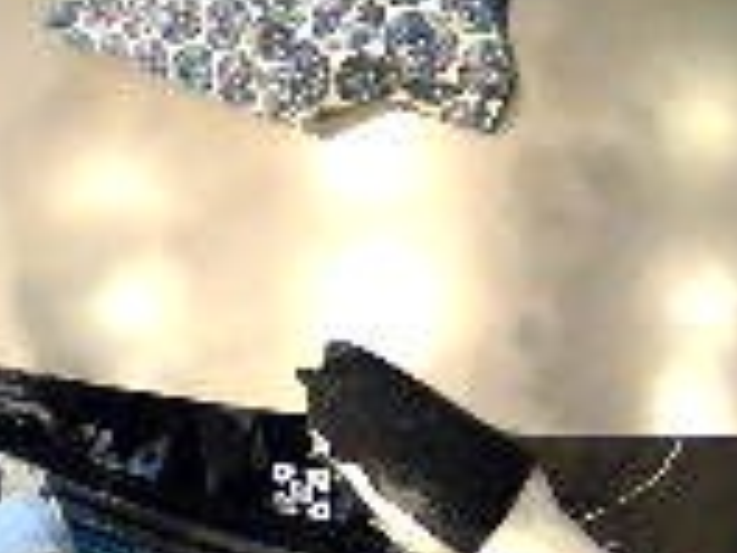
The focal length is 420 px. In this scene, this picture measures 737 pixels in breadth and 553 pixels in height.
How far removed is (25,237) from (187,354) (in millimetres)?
255

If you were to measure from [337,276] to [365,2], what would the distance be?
0.169 m

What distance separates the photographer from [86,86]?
1.063 ft

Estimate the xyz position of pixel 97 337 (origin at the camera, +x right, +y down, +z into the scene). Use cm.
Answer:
(-26.3, 5.9, 35.9)

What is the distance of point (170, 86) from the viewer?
30.4 cm

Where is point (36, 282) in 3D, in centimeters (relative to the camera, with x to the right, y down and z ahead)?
(-36.1, 0.0, 37.6)

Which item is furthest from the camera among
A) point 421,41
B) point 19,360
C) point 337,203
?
point 19,360

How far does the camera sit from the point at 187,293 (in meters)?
0.324

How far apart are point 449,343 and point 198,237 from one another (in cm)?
20.1

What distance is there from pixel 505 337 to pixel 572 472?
0.877m

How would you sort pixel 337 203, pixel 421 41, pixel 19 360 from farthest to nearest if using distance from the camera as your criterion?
pixel 19 360 > pixel 337 203 > pixel 421 41

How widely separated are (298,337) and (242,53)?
0.655ft

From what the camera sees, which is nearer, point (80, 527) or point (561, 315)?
point (561, 315)

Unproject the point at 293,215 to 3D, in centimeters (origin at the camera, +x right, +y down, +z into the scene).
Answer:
(-5.1, -4.3, 29.3)

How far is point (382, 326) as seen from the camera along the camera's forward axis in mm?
288

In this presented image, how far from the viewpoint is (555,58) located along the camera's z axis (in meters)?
0.239

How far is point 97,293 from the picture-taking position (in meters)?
0.351

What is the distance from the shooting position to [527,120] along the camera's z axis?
249mm

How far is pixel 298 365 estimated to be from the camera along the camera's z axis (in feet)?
1.006

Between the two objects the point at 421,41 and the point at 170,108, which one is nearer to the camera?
the point at 421,41

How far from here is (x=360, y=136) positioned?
275 millimetres

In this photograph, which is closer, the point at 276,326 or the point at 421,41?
the point at 421,41

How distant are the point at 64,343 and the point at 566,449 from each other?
3.343 feet
